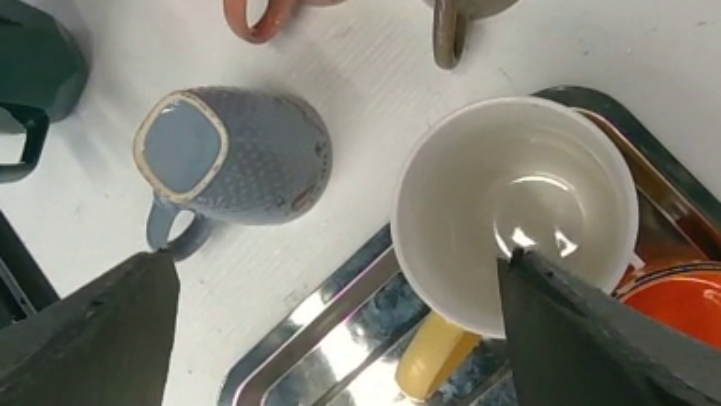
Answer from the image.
**Question:** With the gripper camera view in mind, would the blue cup near <231, 155> be wider than 2.6 cm?
**Answer:** yes

**Question:** which direction does the blue cup near <231, 155> have to move sideways to be centered in the pic?
**Answer:** right

